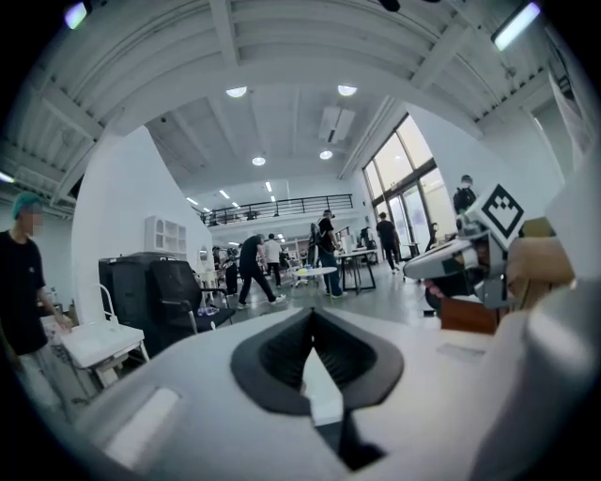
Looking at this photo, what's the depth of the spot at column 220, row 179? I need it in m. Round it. The spot at column 220, row 179 sits about 5.8 meters away.
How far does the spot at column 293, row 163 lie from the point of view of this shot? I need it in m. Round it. 6.2 meters.
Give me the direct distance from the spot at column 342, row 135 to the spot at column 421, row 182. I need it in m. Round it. 3.3 meters
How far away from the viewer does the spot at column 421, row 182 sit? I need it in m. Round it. Looks like 3.4 meters.
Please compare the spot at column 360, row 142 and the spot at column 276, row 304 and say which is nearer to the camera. That's the spot at column 276, row 304.
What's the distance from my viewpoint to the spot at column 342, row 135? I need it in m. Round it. Looks like 4.7 meters.
